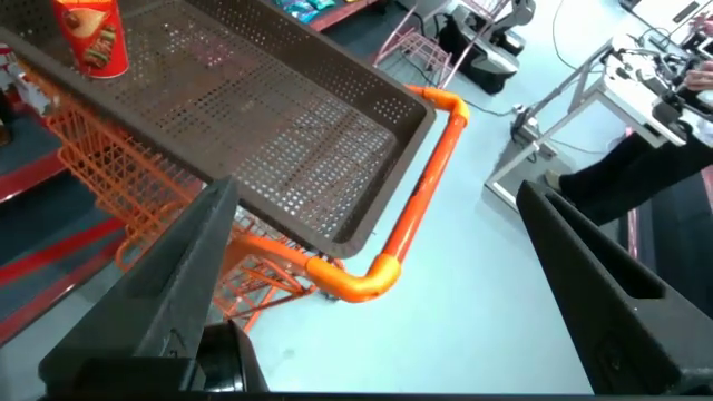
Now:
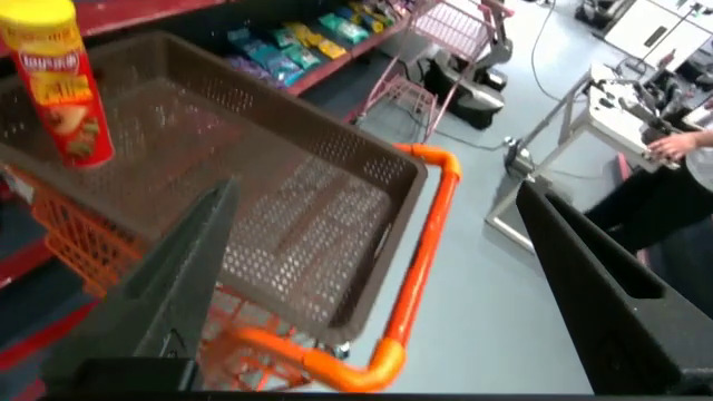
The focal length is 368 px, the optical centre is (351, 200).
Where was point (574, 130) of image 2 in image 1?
[585, 99]
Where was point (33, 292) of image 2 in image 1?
[43, 209]
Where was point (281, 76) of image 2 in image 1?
[294, 14]
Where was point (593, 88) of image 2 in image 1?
[611, 57]
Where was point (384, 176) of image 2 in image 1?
[393, 116]
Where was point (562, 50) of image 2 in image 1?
[586, 18]
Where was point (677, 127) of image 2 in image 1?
[691, 104]
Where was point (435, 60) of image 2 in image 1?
[452, 16]
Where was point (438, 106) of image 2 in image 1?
[450, 65]
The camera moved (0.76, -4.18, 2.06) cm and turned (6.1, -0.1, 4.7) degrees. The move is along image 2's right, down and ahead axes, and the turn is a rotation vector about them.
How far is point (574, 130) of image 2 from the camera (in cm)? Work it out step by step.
Match in image 1: (585, 99)
Lens distortion: small
With the camera's turn undone = (585, 99) rotated by (-6.1, 0.1, -4.7) degrees = (573, 122)
Parallax in y = 122 − 130 = -8 px, too small to triangulate
Depth by eye ≈ 146.6 cm
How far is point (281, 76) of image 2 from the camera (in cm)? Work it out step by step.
Match in image 1: (294, 14)
Lens distortion: small
With the camera's turn undone = (294, 14) rotated by (-6.1, 0.1, -4.7) degrees = (284, 66)
Parallax in y = 66 − 76 = -10 px
Pixels from centre = 66 − 200 = -134 px
Depth = (focal length × move down − pixels from centre × move ahead) / parallax = (368 × (-4.18) − (-134) × 2.06) / (-10) = (-1538.24 − (-276.04)) / (-10) = -1262.2 / (-10) = 126.2 cm
